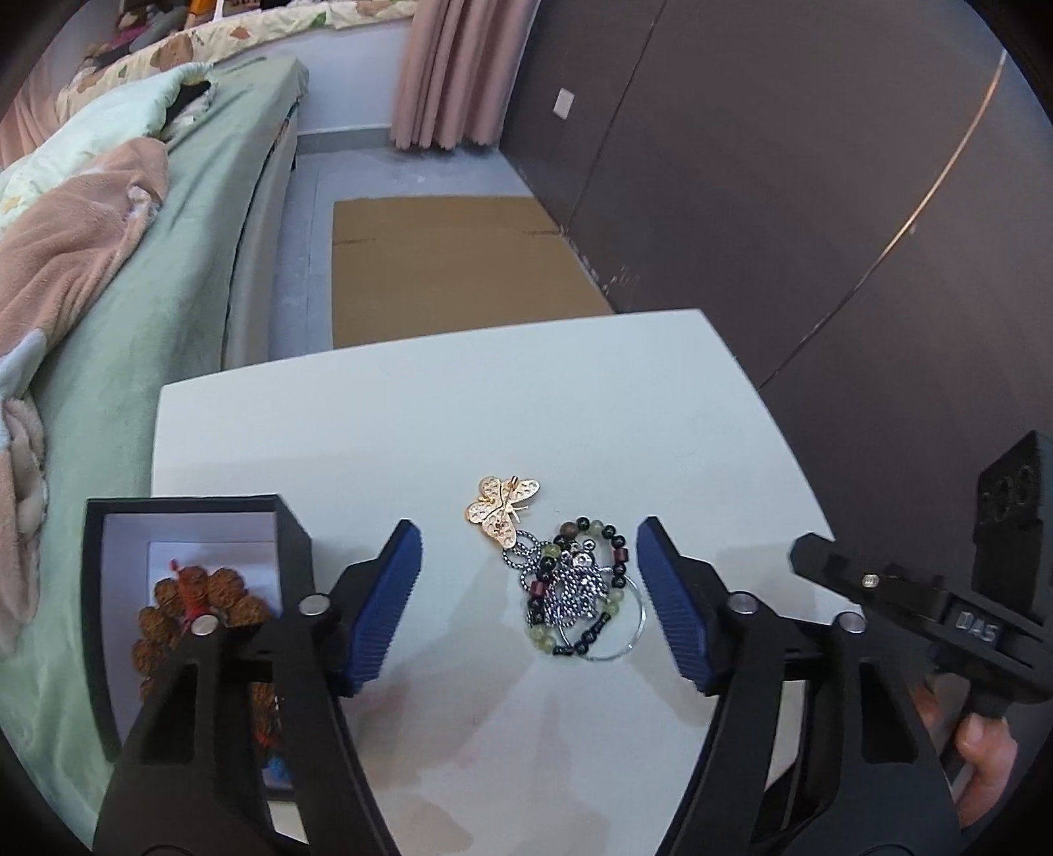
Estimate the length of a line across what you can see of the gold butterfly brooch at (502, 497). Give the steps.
True size ≈ 3.6 cm
Endpoints: (486, 536), (512, 475)
Size in the image = √((512 - 486)² + (536 - 475)²) = 66 px
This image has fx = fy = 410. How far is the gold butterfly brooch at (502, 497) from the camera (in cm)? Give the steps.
Distance from the camera = focal length · true size / size in the image = 410 · 3.6 / 66 = 22.4 cm
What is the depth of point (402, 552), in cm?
9.7
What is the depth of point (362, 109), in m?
1.105
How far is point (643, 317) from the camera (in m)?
0.322
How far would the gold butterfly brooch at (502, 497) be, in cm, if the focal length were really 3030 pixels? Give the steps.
Distance from the camera = focal length · true size / size in the image = 3030 · 3.6 / 66 = 165.3 cm
